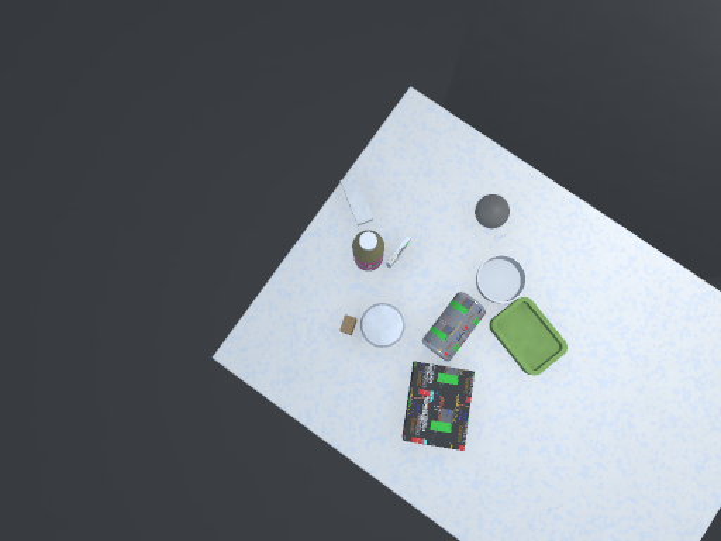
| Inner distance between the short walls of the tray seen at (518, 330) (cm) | 12 centimetres |
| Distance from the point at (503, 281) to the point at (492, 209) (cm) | 15 centimetres |
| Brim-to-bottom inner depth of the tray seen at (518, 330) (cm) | 2 centimetres |
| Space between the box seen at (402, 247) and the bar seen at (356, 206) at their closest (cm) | 8 centimetres |
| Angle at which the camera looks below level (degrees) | 83° |
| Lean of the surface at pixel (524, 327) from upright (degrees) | 90° |
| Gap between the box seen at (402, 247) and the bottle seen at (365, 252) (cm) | 1 centimetre |
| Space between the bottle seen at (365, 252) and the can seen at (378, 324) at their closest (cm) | 7 centimetres |
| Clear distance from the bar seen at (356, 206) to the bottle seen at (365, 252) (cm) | 4 centimetres |
